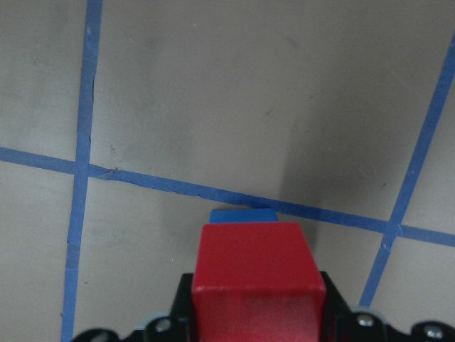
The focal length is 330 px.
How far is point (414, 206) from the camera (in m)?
0.248
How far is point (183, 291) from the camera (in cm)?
13.6
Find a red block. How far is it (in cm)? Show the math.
Position in the image: (259, 288)
Edge pixels: (193, 282), (323, 282)
Size in pixels = 323 - 193 = 130 px
Actual size ≈ 5.0 cm
Distance from the camera = focal length · actual size / size in pixels = 330 · 5.0 / 130 = 12.7 cm
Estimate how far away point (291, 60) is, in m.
0.221
